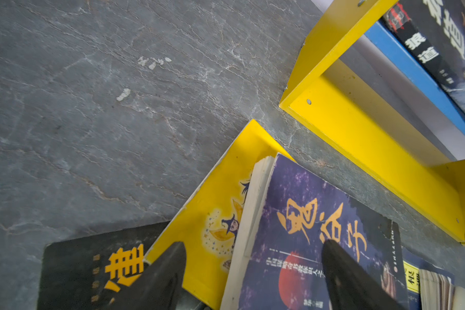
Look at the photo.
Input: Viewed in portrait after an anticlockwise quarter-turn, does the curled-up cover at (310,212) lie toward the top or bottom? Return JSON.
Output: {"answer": "top"}
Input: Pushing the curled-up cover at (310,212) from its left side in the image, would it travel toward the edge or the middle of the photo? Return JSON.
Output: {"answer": "the edge"}
